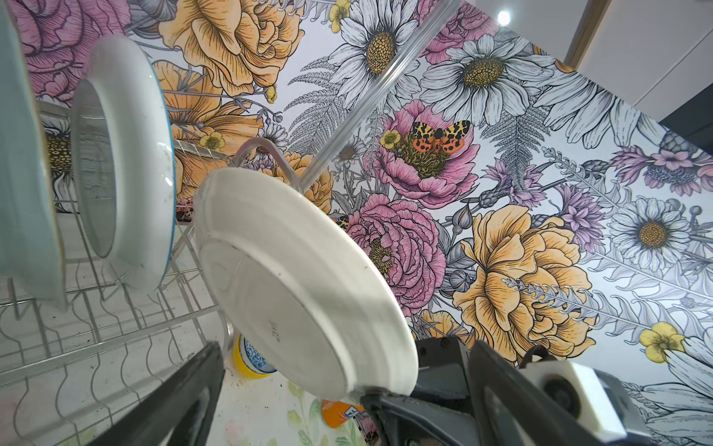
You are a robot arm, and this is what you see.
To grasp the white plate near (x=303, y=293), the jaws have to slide left.
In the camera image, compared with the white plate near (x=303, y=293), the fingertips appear lower.
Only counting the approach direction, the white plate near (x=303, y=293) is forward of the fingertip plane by 3.5 centimetres.
